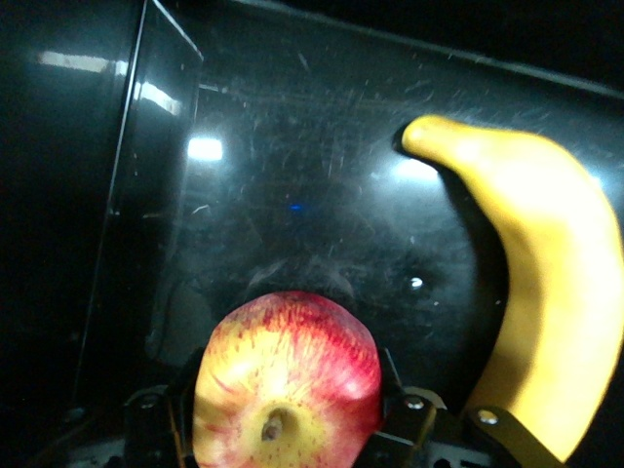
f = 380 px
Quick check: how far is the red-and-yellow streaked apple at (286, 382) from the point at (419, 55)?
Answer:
5.9 in
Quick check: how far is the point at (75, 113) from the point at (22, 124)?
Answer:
0.9 in
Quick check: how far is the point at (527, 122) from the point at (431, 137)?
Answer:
2.1 in
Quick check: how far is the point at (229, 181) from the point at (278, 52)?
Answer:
2.5 in
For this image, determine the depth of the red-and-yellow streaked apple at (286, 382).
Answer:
4.3 in
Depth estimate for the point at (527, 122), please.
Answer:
6.8 in
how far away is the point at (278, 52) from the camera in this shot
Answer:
6.7 in
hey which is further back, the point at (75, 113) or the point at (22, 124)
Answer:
the point at (75, 113)
